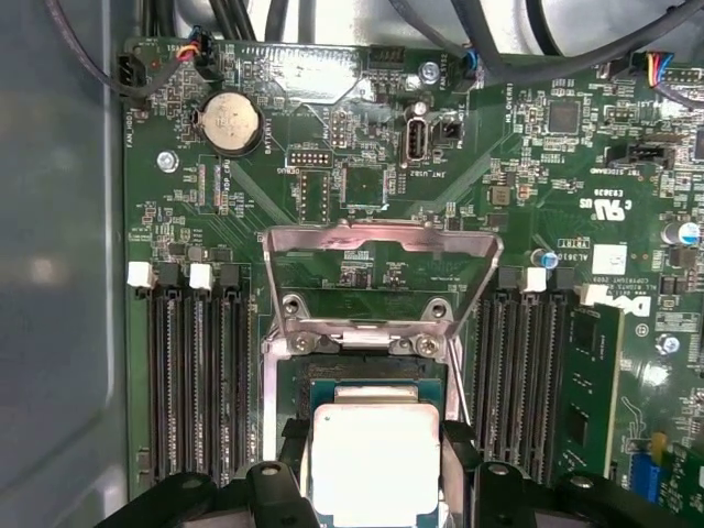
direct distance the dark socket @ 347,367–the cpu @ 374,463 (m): 0.033
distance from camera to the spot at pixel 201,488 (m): 0.098
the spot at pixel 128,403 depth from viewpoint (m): 0.167
